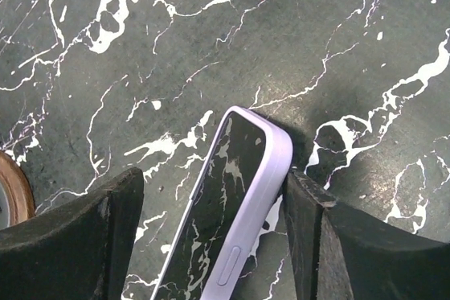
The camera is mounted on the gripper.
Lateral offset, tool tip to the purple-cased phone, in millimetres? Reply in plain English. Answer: Roughly 15 mm right.
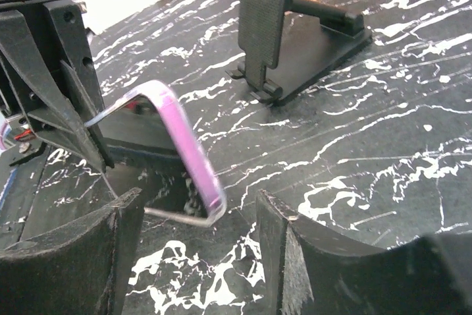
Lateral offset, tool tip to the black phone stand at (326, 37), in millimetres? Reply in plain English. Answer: Roughly 126 mm right.
